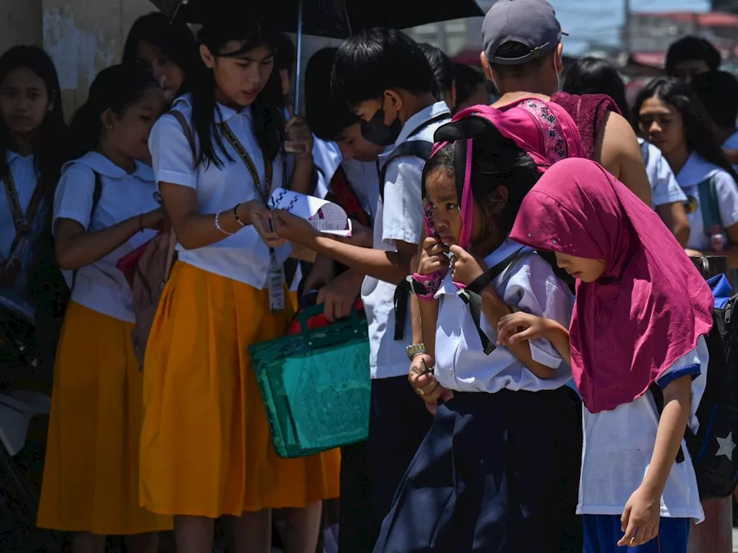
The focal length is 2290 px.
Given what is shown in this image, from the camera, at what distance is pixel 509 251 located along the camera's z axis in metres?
6.03

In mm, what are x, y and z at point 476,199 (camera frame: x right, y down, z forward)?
(288, -207, 6110)

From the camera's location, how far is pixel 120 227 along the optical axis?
8.37 m

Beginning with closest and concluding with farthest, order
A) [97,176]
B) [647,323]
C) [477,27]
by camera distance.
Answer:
1. [647,323]
2. [97,176]
3. [477,27]

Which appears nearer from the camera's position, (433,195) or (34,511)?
(433,195)

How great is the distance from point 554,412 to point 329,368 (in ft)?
5.88

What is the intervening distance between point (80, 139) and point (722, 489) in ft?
12.2

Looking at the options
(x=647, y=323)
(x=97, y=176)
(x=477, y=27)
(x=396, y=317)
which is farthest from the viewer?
(x=477, y=27)

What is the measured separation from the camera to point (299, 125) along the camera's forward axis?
7969 mm

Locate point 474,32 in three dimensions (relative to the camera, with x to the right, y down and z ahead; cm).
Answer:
(182, -420, 3942)

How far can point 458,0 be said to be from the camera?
859 cm

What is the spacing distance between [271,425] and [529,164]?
1.97 m

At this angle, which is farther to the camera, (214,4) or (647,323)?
(214,4)

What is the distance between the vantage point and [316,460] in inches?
325

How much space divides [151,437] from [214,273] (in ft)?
2.00

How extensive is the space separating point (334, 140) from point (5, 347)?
1511mm

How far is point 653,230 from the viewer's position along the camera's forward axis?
5.57 metres

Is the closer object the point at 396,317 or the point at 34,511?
the point at 396,317

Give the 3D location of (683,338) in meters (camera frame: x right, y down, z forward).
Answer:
(0.74, 0.15, 5.37)

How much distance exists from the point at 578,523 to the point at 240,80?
2444 millimetres

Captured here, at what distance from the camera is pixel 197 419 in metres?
7.69

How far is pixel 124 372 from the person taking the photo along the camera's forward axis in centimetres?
870

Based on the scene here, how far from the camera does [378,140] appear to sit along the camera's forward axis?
842 cm
